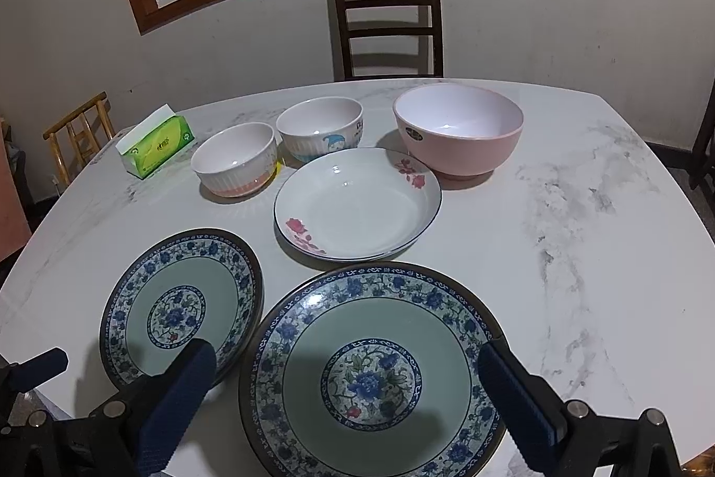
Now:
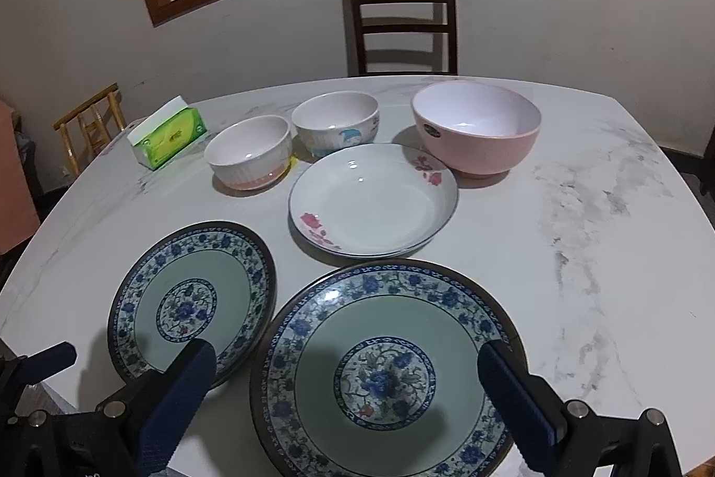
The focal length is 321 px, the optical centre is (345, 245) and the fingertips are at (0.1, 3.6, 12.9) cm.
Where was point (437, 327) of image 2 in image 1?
[421, 328]
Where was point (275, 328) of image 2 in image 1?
[262, 332]
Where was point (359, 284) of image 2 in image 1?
[344, 287]
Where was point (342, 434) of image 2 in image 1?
[331, 436]
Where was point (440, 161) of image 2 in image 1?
[423, 163]
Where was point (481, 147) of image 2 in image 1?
[464, 149]
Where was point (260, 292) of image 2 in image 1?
[247, 298]
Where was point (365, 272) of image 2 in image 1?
[349, 275]
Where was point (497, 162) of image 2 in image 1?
[480, 163]
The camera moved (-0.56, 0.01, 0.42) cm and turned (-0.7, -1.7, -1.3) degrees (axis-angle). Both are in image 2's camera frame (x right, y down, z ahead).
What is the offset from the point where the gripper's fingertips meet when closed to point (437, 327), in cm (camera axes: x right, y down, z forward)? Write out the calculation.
Same point in image 1: (421, 328)
Lens distortion: small
With the camera's turn undone = (421, 328) rotated by (0.7, 1.7, 1.3) degrees = (429, 326)
Parallax in x = 429 - 437 = -8 px, too small to triangulate
Depth by eye ≈ 23.5 cm
Right of the camera ≈ 7.1 cm
Down from the camera ≈ 6.3 cm
Offset = (right, down, depth) - fingertips = (7.1, 6.3, 23.5) - (0.1, 3.6, 12.9) = (7.0, 2.7, 10.6) cm
Between the fingers? no
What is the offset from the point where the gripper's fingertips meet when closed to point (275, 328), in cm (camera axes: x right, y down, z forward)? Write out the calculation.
Same point in image 1: (262, 332)
Lens distortion: small
With the camera's turn undone = (262, 332) rotated by (0.7, 1.7, 1.3) degrees = (270, 325)
Parallax in x = 270 - 275 = -5 px, too small to triangulate
Depth by eye ≈ 23.9 cm
Right of the camera ≈ -5.5 cm
Down from the camera ≈ 6.4 cm
Offset = (right, down, depth) - fingertips = (-5.5, 6.4, 23.9) - (0.1, 3.6, 12.9) = (-5.6, 2.8, 11.0) cm
Between the fingers? no
